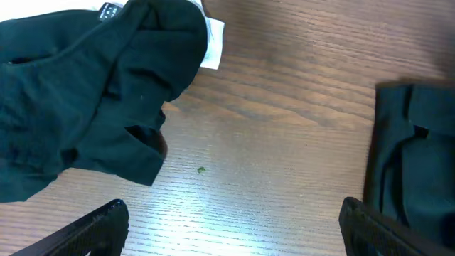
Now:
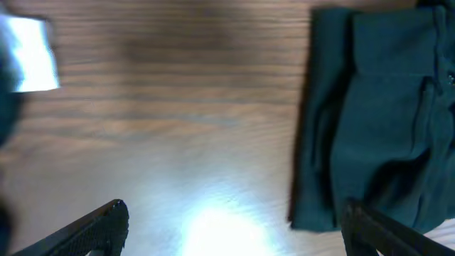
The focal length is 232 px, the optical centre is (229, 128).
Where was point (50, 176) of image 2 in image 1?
[196, 129]
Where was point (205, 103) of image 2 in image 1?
[313, 104]
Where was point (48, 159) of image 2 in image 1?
[198, 117]
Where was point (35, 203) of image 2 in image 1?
[182, 145]
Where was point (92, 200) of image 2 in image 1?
[219, 153]
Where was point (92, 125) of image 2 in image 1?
[233, 100]
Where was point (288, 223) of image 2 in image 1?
hidden
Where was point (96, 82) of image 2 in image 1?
[243, 71]
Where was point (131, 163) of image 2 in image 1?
[252, 134]
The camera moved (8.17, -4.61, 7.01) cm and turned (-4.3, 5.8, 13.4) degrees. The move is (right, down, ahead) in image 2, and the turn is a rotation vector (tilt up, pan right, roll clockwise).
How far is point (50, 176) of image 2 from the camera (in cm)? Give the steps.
Same point in image 1: (196, 129)
Lens distortion: small
Without the rotation = (196, 129) rotated by (4.3, -5.8, -13.4) degrees = (171, 122)
Parallax in x = 171 - 50 = 121 px
Pixels from centre = 171 - 229 = -58 px
Depth = (focal length * move right - pixels from centre * move ahead) / parallax = (232 * 8.17 - (-58) * 7.01) / 121 = (1895.44 - (-406.58)) / 121 = 2302.02 / 121 = 19.0 cm
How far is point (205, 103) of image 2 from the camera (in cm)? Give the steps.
Same point in image 1: (313, 104)
Lens distortion: small
Without the rotation = (313, 104) rotated by (4.3, -5.8, -13.4) degrees = (279, 71)
Parallax in x = 279 - 205 = 74 px
Pixels from centre = 279 - 229 = 50 px
Depth = (focal length * move right - pixels from centre * move ahead) / parallax = (232 * 8.17 - 50 * 7.01) / 74 = (1895.44 - 350.5) / 74 = 1544.94 / 74 = 20.9 cm
